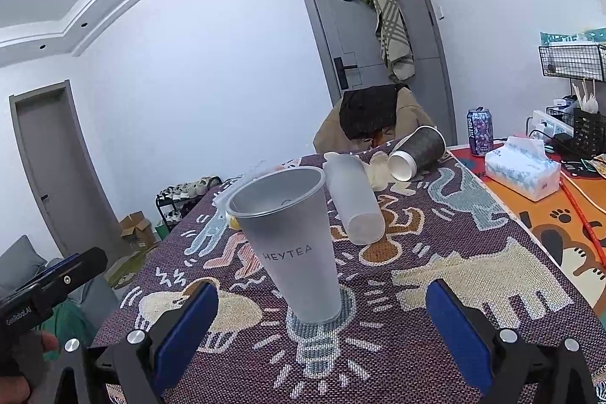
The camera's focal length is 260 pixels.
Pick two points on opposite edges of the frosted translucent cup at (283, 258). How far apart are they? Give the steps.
Real size ≈ 13.5 cm
Edge pixels: (272, 173), (290, 307)
Size in the image = √((290 − 272)² + (307 − 173)²) = 135 px
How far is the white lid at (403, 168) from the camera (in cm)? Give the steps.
Real size ≈ 6.4 cm
Edge pixels: (392, 153), (411, 178)
Size in the image = √((411 − 392)² + (178 − 153)²) = 31 px
Depth = focal length × real size ÷ size in the image = 260 × 6.4 ÷ 31 = 53.7 cm
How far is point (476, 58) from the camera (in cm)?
112.8
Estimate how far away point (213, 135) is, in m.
1.943
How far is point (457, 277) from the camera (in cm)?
26.0
